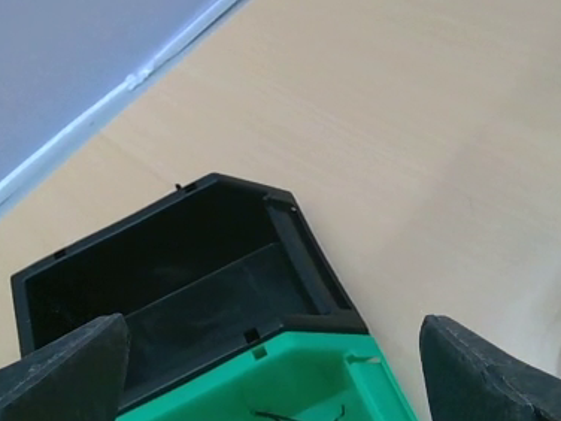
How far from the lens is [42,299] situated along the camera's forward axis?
360 mm

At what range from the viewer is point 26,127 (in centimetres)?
53.9

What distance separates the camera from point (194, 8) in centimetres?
60.8

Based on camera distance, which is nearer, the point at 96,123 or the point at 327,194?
the point at 327,194

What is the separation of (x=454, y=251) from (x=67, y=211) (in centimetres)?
31.4

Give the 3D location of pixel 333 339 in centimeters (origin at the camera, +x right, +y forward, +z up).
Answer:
(2.8, 30.1, -6.8)

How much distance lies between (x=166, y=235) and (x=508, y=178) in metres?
0.231

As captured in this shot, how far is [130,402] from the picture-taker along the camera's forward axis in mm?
284

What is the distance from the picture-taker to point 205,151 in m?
0.489

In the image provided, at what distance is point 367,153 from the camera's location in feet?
1.449

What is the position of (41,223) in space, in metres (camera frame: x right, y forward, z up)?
(-0.200, 0.492, -0.011)

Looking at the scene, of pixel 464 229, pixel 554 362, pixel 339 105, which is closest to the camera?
pixel 554 362

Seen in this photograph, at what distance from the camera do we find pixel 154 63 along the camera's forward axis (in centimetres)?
58.9

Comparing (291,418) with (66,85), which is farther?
(66,85)

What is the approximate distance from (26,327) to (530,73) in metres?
0.392

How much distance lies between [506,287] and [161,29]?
0.417 metres

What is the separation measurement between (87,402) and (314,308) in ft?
0.720

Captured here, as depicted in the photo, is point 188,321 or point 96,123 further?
point 96,123

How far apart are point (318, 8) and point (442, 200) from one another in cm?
25.5

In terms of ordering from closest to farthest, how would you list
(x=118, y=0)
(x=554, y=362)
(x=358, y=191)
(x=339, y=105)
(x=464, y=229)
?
(x=554, y=362) < (x=464, y=229) < (x=358, y=191) < (x=339, y=105) < (x=118, y=0)

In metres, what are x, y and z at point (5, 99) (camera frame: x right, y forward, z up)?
(-0.236, 0.515, 0.094)

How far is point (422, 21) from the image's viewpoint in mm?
512

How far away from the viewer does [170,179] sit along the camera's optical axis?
481mm
